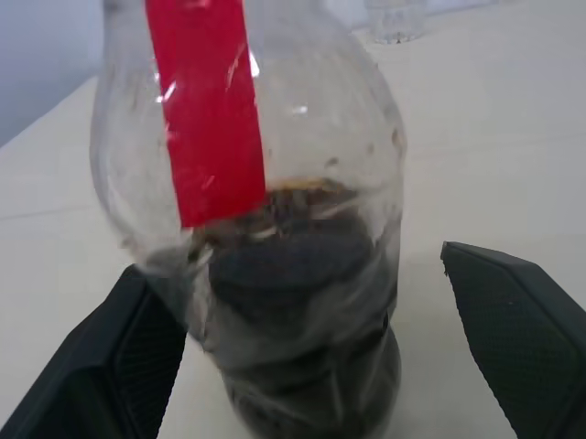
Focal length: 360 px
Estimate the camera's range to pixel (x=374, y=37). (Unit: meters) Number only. 0.460
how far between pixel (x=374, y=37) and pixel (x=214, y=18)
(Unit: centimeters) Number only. 46.4
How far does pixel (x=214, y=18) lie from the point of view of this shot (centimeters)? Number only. 6.0
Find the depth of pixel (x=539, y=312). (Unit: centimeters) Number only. 6.4
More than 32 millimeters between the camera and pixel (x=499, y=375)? Yes.
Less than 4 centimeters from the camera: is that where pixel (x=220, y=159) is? No.
